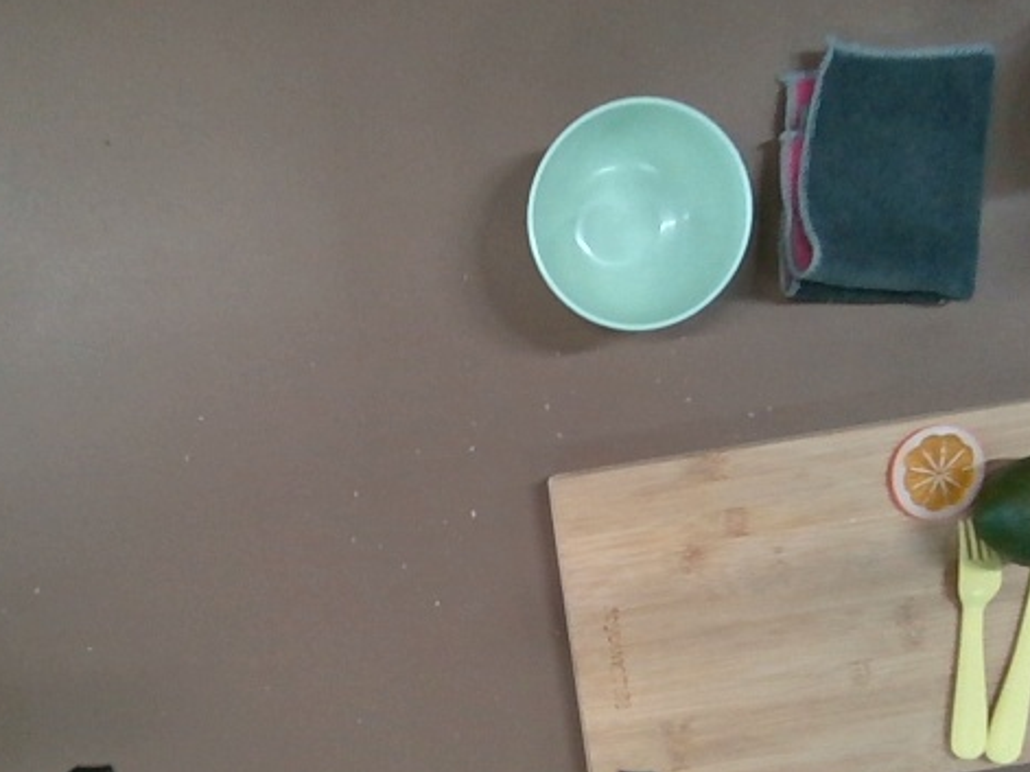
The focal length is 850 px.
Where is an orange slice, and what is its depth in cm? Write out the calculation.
Pixel: (937, 469)
Edges: (929, 520), (942, 424)
Apparent size = sqrt((942 - 929)^2 + (520 - 424)^2) = 97 px
Physical size ≈ 5.8 cm
Depth = focal length * physical size / apparent size = 850 * 5.8 / 97 = 50.8 cm
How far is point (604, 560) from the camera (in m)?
0.52
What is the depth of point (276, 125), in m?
0.49
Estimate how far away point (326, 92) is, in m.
0.49
